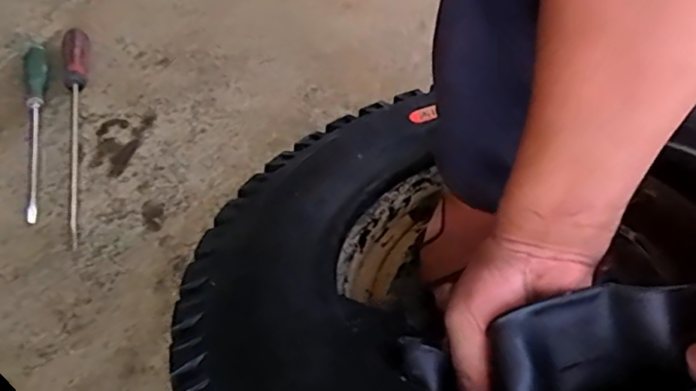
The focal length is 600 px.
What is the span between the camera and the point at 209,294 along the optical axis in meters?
0.443

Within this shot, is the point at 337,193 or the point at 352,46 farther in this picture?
the point at 352,46

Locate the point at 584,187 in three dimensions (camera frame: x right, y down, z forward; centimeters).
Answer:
(13.1, -0.4, 33.2)

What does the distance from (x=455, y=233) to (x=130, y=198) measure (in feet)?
1.427

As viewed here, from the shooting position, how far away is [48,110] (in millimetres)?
837

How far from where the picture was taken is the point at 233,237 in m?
0.494

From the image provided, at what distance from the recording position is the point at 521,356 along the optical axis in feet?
1.114

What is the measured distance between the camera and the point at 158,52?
904 millimetres

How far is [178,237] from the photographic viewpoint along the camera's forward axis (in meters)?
0.687

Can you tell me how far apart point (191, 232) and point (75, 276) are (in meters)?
0.132

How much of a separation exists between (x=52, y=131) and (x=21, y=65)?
0.146m

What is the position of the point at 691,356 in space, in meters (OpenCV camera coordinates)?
(0.181, 0.084, 0.315)

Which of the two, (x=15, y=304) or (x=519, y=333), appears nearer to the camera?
(x=519, y=333)

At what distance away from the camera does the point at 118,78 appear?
0.873 meters

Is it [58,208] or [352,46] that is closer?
[58,208]

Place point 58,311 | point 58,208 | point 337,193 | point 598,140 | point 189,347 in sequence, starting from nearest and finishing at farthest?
point 598,140
point 189,347
point 337,193
point 58,311
point 58,208

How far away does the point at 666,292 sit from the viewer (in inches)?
13.30

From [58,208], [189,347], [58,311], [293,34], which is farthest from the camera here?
[293,34]

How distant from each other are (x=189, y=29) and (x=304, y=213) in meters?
0.553

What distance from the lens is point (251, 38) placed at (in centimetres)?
89.7

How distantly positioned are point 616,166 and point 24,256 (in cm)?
63.2

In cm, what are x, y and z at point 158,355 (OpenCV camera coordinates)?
(-18.8, 15.9, 59.8)

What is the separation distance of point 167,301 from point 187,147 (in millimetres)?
227
